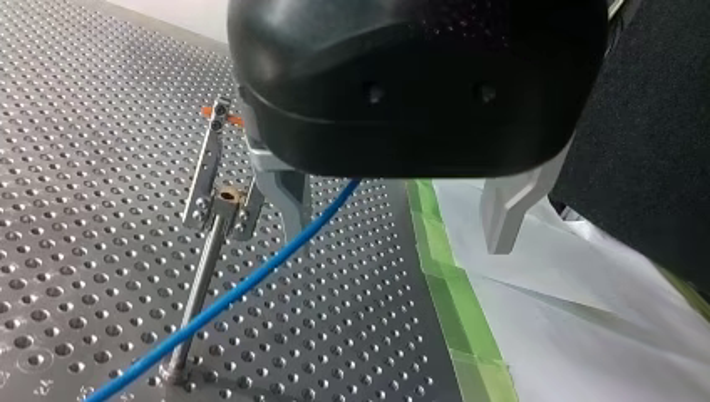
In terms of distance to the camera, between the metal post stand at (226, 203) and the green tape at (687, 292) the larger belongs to the green tape.
